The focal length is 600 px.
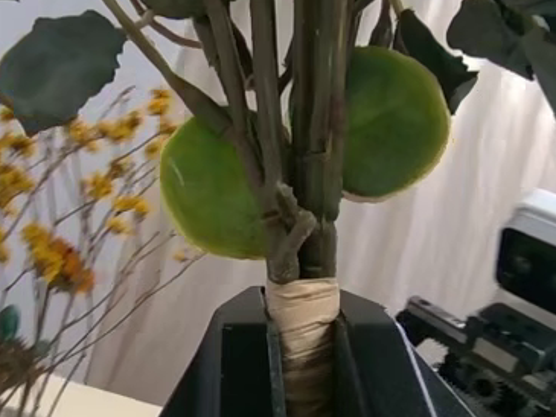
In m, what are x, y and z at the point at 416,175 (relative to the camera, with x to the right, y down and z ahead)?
(0.021, -0.005, 0.096)

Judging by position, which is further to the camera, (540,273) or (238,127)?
(540,273)

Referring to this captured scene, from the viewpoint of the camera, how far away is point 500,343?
0.253m

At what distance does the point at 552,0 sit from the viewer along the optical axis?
10.7 centimetres

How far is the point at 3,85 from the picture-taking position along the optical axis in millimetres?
107

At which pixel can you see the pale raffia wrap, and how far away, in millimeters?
(302, 337), 82 millimeters

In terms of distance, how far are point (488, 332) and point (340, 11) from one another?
0.667ft

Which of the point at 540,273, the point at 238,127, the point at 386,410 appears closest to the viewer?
the point at 386,410

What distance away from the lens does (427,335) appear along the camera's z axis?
27.4 centimetres

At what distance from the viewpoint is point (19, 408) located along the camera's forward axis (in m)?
0.241

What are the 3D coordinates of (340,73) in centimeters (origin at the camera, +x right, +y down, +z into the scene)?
(0.9, -1.9, 8.9)

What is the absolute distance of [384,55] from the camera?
100mm

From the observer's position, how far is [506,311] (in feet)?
0.869

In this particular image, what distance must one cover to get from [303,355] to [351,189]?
0.091ft

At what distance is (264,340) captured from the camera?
0.076 m

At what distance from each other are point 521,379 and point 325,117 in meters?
0.207

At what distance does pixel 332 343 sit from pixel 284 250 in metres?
0.015

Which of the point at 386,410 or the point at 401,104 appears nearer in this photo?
the point at 386,410
